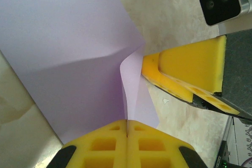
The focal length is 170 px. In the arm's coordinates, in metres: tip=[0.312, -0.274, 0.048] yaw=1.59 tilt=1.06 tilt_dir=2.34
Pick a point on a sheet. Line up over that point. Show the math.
Sheet: pixel (65, 41)
Going straight down, the gripper lands at: (88, 123)
Offset right in the image ≈ -0.023 m
Offset up in the image ≈ 0.052 m
Image right, in the arm's axes = (cos(yaw), sin(yaw)) = (cos(1.59), sin(1.59)) = (-0.019, 1.000)
Image up, in the arm's axes = (-sin(yaw), cos(yaw)) = (-1.000, -0.019)
Move = offset right * image right + offset up * image up = -0.023 * (-0.019, 1.000) + 0.052 * (-1.000, -0.019) = (-0.052, -0.024) m
Goal = tip + move = (0.312, -0.274) + (-0.052, -0.024) = (0.260, -0.298) m
Length of the move = sqrt((-0.052)^2 + (-0.024)^2) = 0.057 m
Lined up to begin with (within 0.02 m)? 0.057 >= 0.02, so no
